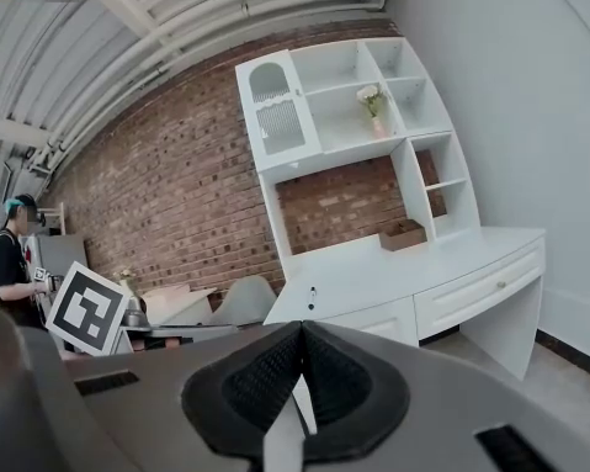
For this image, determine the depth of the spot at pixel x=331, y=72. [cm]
I'd estimate 92.6 centimetres.

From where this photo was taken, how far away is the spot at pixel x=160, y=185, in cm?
Around 121.5 centimetres.

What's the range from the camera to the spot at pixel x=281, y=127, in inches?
About 30.3 inches from the camera.

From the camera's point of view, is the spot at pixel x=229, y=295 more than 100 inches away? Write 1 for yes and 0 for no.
0

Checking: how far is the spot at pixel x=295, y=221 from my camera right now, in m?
1.113 metres or so.

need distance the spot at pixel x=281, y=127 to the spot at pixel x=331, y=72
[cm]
Best guess: 63.6 centimetres.

